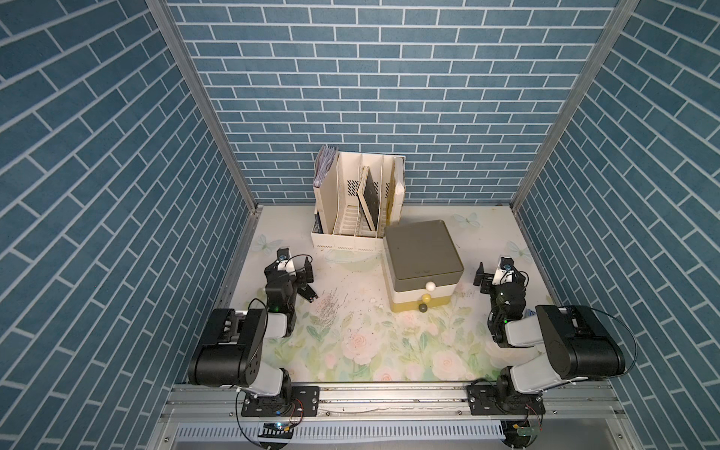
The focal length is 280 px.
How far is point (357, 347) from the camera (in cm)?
84.9
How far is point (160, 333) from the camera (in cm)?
73.0
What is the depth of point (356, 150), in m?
1.06
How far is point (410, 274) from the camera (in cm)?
76.9
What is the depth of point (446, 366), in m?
0.81
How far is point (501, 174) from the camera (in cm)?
115.7
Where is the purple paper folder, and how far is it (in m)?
(327, 154), 0.975 m
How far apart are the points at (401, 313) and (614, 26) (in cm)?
100.3
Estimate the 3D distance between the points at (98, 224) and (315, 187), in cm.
49.7
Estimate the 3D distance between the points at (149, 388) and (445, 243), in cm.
87.3
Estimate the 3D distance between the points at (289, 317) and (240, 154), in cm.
69.5
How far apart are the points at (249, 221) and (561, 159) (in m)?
1.27
